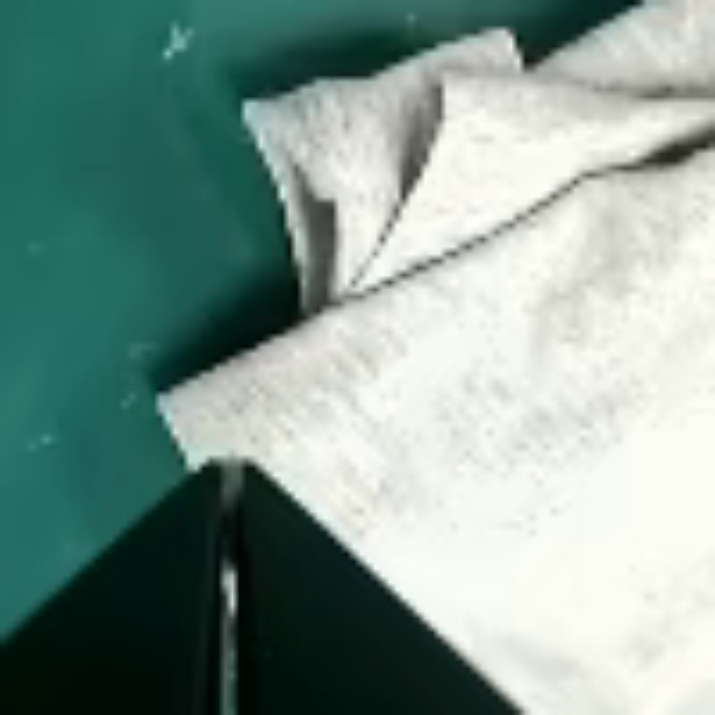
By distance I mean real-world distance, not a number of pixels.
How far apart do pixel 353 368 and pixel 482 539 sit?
5.3 centimetres

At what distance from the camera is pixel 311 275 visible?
35.3 centimetres

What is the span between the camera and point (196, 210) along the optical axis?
34.8cm

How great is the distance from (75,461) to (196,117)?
75 mm

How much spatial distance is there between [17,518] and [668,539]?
153mm

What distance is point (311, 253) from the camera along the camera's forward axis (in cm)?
35.1

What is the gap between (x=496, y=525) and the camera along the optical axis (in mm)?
379

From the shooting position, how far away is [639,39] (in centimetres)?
37.1

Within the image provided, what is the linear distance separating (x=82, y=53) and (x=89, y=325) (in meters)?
0.06

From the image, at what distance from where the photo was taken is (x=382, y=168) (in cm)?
34.5

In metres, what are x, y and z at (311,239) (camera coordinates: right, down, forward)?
(-0.009, -0.024, 0.350)

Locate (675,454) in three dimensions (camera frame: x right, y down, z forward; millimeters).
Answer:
(72, 22, 398)

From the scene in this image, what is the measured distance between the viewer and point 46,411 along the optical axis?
0.34 meters

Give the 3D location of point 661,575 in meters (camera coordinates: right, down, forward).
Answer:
(0.070, 0.051, 0.411)

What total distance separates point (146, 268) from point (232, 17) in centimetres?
5.3

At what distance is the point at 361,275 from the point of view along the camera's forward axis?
352 millimetres

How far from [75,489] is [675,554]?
14.5 cm

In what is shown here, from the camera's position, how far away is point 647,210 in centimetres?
37.0
